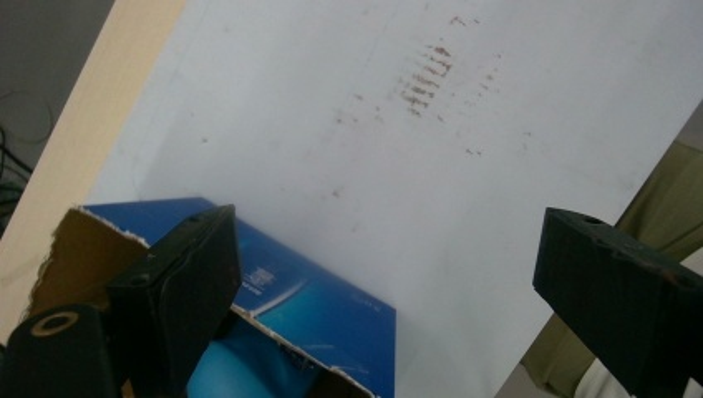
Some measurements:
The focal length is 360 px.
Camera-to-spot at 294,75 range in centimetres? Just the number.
37.8
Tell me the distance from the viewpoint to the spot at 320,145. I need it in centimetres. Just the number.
37.9
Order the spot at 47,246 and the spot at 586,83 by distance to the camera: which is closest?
spot at 586,83
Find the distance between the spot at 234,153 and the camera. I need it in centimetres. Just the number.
39.0
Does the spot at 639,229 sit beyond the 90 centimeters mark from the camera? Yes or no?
No
